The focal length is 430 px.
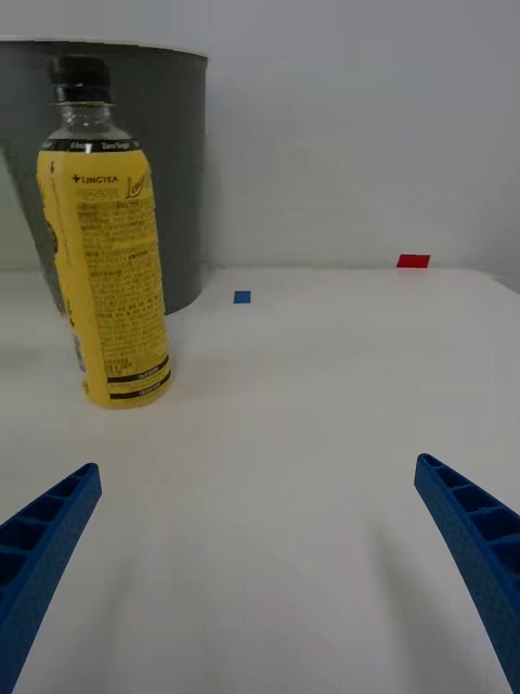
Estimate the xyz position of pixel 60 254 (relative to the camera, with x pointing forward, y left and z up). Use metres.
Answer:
(0.245, 0.115, 0.054)

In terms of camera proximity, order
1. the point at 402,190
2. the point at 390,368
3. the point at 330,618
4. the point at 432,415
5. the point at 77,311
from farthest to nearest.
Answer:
the point at 402,190 → the point at 390,368 → the point at 432,415 → the point at 77,311 → the point at 330,618

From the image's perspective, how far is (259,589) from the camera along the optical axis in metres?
0.182

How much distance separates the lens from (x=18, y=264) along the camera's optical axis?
562 millimetres

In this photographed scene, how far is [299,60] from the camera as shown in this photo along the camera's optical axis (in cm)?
46.3

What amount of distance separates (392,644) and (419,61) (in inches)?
21.45

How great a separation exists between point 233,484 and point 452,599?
0.116 meters

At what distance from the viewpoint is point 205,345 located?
379 millimetres

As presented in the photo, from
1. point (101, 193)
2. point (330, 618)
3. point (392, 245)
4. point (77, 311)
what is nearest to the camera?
point (330, 618)

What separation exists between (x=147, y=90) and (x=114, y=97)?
0.028 meters

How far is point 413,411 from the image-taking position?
0.297 m

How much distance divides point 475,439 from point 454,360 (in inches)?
4.16

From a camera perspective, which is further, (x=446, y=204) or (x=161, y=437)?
(x=446, y=204)

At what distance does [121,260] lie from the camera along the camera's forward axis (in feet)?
0.807

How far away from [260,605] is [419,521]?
3.61 inches

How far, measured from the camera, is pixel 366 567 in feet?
0.628

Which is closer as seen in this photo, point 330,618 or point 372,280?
point 330,618

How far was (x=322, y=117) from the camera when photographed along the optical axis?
0.492m

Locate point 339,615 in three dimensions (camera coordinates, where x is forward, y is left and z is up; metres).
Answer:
(0.172, -0.033, -0.110)

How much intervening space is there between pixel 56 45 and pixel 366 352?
0.327 metres

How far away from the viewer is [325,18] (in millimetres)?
446

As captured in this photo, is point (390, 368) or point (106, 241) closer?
point (106, 241)

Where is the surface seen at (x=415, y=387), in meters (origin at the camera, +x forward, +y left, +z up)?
(0.324, -0.120, -0.030)
